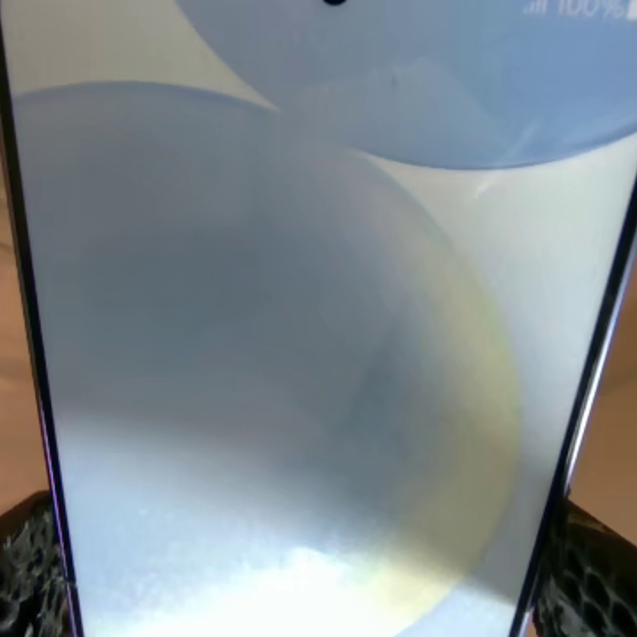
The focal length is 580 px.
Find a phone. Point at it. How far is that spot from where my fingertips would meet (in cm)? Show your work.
Where the fingertips would meet: at (304, 522), depth ≈ 9.5 cm
Phone: at (330, 183), depth ≈ 7.1 cm
Ahead = object depth - fingertip depth = 7.1 - 9.5 = -2.4 cm
Right of the fingertips ≈ 0.3 cm
Down from the fingertips ≈ -5.1 cm
Straight-line distance = √(ahead² + right² + down²) = √((-2.4)² + 0.3² + (-5.1)²) = 5.6 cm
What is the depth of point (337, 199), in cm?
7.2
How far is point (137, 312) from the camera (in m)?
0.077
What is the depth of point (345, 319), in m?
0.078
